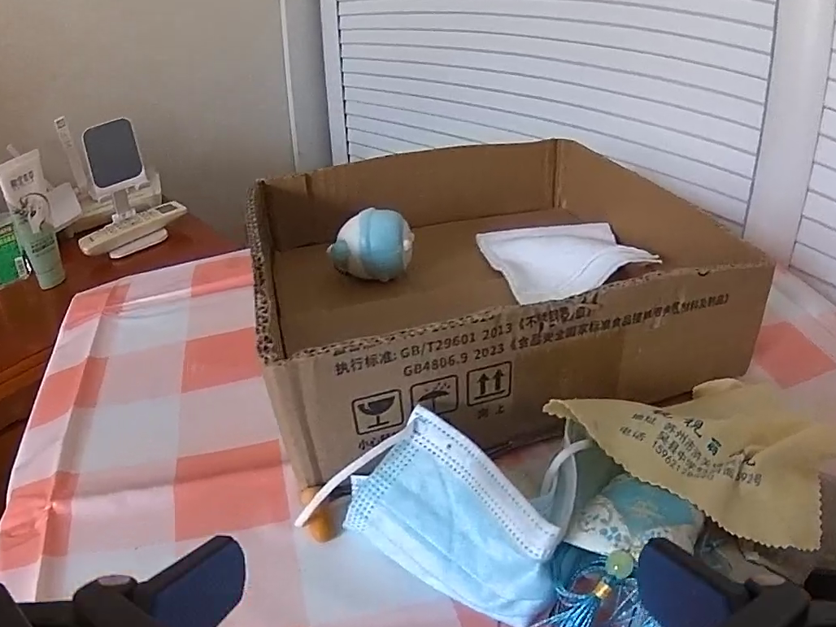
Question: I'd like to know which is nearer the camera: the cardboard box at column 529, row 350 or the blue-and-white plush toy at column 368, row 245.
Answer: The cardboard box.

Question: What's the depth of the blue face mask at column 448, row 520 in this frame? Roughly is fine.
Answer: 222 mm.

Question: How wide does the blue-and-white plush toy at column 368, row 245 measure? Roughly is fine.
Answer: 49 mm.

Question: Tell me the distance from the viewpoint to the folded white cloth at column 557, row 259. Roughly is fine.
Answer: 363 mm.

